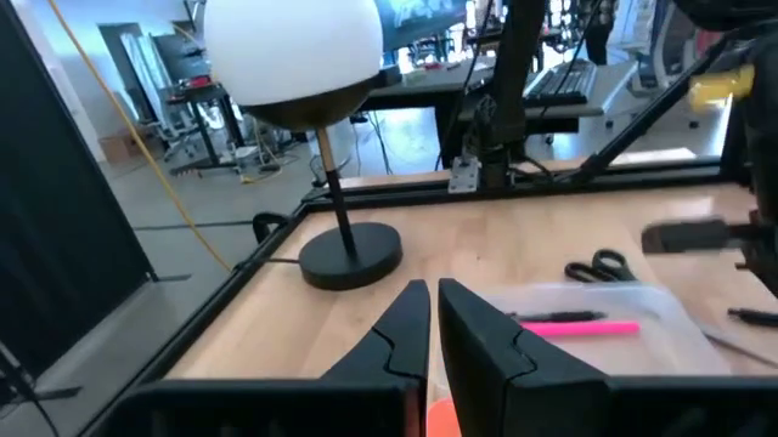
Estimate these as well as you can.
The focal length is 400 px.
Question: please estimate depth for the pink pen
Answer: 385 mm

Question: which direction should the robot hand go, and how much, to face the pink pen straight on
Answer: 168 mm right; 174 mm down

